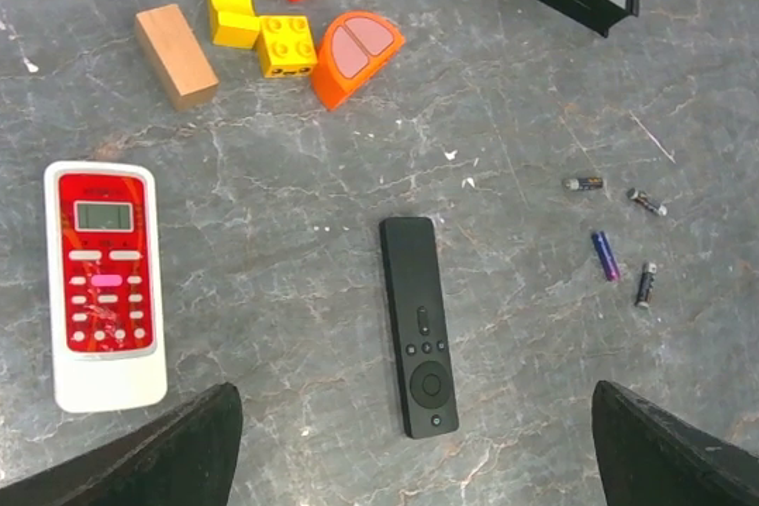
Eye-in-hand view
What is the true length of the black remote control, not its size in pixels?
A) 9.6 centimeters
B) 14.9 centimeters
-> B
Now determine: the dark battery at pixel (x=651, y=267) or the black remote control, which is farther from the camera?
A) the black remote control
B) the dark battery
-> B
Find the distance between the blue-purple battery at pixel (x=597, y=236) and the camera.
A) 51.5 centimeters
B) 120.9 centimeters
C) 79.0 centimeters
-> A
